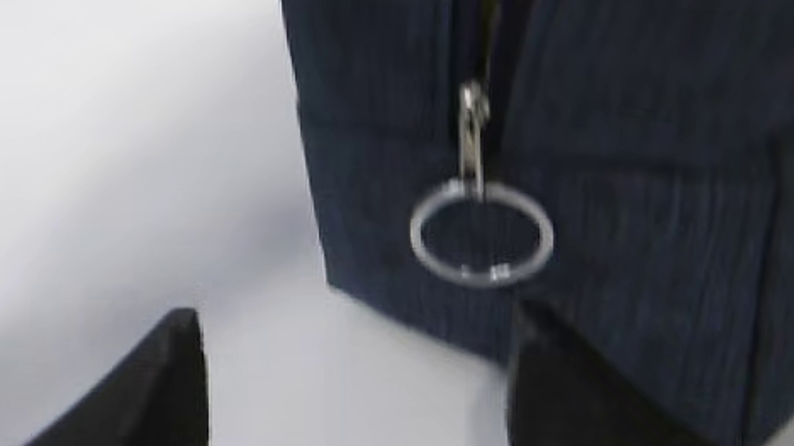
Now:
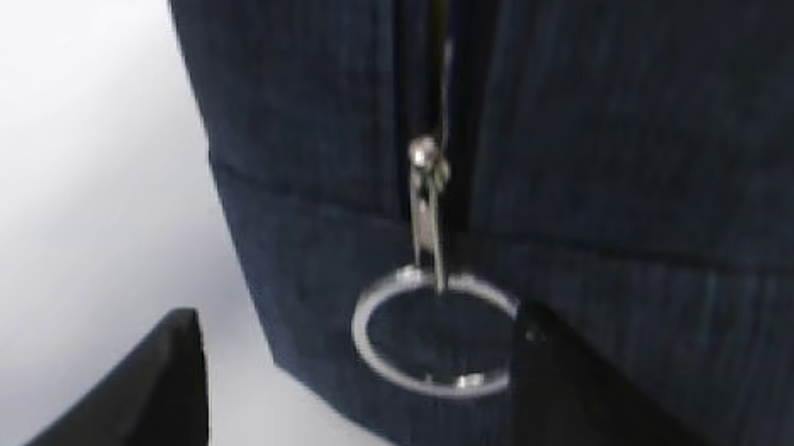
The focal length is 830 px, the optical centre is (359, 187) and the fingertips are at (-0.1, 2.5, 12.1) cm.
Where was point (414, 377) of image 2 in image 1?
[455, 268]
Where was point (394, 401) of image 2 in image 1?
[432, 298]
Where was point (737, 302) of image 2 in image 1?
[697, 202]
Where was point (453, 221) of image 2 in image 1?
[490, 145]
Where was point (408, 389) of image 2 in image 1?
[449, 280]
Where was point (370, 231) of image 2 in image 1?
[425, 156]
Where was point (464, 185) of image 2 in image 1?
[499, 119]
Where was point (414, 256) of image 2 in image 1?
[460, 174]
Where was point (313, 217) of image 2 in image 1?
[379, 149]
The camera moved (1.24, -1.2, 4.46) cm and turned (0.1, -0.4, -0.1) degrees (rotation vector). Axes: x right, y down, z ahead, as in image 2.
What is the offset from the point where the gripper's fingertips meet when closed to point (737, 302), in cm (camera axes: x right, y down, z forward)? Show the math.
Same point in image 1: (697, 202)
Lens distortion: small
Corrected for the turn = (697, 202) rotated by (-0.1, 0.4, 0.1) degrees = (704, 204)
Shift in y = 204 - 302 = -98 px
Pixels from centre = 204 - 187 = 17 px
Depth = (focal length · move down - pixels from centre · move ahead) / shift = (830 · (-1.2) - 17 · 4.46) / (-98) = (-996 - 75.82) / (-98) = -1071.82 / (-98) = 10.9 cm
Right of the camera = (x - centre x) · depth / focal length = (737 - 359) · 10.9 / 830 = 5.0 cm
Down from the camera = (y - centre y) · depth / focal length = (302 - 187) · 10.9 / 830 = 1.5 cm
Offset = (right, down, depth) - fingertips = (5.0, 1.5, 10.9) - (-0.1, 2.5, 12.1) = (5.1, -1.0, -1.2) cm
Between the fingers? maybe
